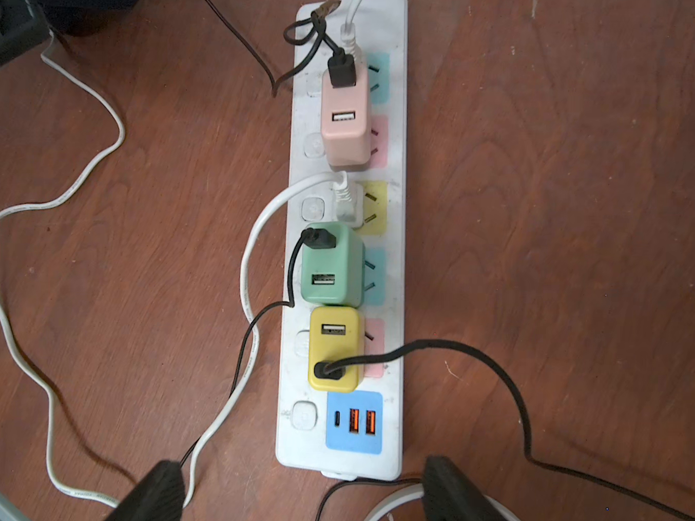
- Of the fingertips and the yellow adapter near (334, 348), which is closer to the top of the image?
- The yellow adapter near (334, 348) is nearer the top of the image than the fingertips.
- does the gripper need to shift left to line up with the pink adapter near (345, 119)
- no
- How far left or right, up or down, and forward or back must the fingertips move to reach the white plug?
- Approximately 1.8 cm right, 3.8 cm up and 13.9 cm forward.
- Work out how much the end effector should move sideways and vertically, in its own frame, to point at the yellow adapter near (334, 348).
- To line the gripper up with the yellow adapter near (334, 348) in its own frame, it should move 1.2 cm right and 2.2 cm down.
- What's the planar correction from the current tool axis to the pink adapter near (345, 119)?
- The in-plane displacement from the gripper axis to the pink adapter near (345, 119) amounts to 1.7 cm right and 8.0 cm up.
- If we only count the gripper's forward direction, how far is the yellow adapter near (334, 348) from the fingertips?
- Around 8.9 cm forward.
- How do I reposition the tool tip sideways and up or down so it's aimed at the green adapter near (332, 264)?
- Correction is 1.0 cm right and 2.0 cm up.
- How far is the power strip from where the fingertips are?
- It measures 15.5 cm.
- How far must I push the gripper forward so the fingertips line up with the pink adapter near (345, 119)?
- 14.1 cm in the pointing direction.
